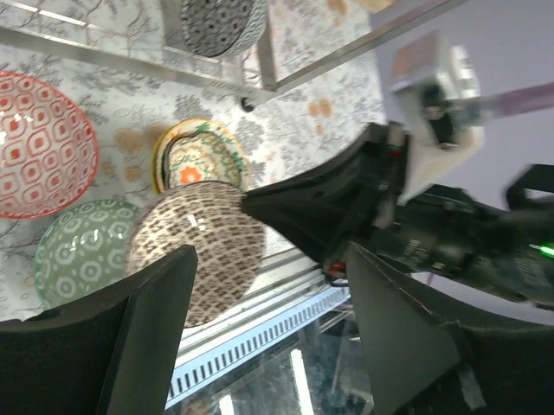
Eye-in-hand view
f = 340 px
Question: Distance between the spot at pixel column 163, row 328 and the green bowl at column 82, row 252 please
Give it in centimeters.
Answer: 26.8

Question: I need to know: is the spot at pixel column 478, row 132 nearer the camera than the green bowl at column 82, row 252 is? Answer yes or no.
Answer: yes

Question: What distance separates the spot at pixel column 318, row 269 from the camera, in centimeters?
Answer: 59.3

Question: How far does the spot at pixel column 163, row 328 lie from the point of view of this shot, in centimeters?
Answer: 11.0

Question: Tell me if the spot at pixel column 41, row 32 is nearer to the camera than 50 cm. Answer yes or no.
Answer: yes

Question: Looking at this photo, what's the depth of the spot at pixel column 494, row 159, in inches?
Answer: 29.0

